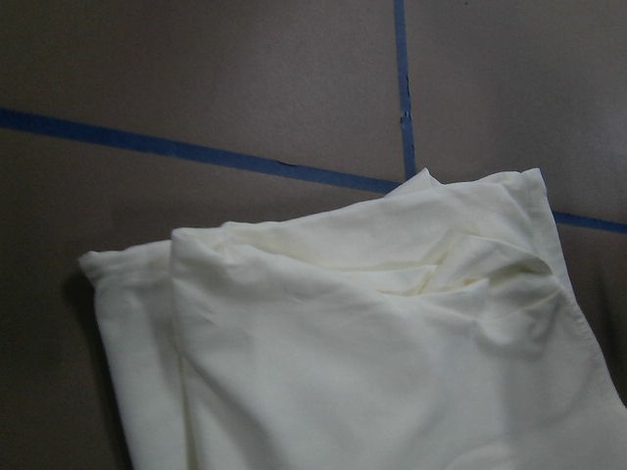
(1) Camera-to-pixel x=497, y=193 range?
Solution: ~14.0 inches
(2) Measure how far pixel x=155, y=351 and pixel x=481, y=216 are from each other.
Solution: ~9.4 inches
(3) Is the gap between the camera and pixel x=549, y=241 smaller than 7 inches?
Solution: nope
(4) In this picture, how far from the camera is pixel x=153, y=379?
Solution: ~8.7 inches
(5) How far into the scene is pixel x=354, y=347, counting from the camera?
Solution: ~10.1 inches
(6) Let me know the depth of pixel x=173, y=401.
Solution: ~8.8 inches
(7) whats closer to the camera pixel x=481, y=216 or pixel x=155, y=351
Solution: pixel x=155, y=351
